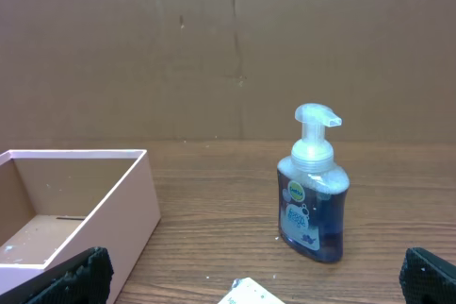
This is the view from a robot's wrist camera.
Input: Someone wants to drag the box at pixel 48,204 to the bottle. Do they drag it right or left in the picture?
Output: Right.
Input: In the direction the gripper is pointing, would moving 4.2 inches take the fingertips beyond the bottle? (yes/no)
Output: No.
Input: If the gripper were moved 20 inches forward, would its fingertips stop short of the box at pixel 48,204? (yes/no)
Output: No.
